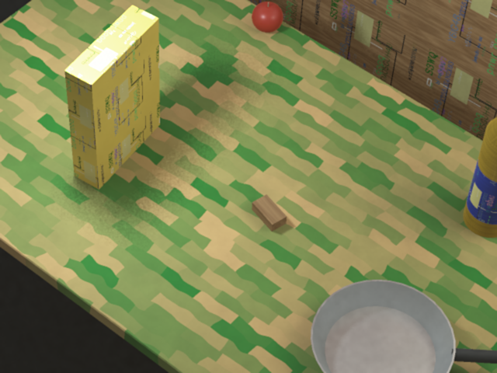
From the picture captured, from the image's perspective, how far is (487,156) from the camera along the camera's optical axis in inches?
91.55

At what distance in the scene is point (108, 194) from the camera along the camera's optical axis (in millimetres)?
2494

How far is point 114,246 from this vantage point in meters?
2.42

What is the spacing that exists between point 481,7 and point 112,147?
0.82 metres

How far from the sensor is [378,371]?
2.28 m

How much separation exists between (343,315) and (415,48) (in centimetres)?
82.4

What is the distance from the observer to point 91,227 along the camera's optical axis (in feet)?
8.03

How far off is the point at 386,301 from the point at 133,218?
1.560 feet

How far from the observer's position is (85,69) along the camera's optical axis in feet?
7.55

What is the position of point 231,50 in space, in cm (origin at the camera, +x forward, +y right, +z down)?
(273.2, -3.3, -27.1)

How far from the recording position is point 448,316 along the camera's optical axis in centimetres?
236.1

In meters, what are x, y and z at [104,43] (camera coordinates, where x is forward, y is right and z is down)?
(2.339, -0.245, -0.242)

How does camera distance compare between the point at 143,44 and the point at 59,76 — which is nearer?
the point at 143,44

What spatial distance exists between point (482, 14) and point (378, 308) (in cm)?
72.7

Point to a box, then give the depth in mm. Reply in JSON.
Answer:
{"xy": [114, 96], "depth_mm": 2376}

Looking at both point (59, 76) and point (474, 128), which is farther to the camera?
point (474, 128)

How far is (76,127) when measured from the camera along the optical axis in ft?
7.87
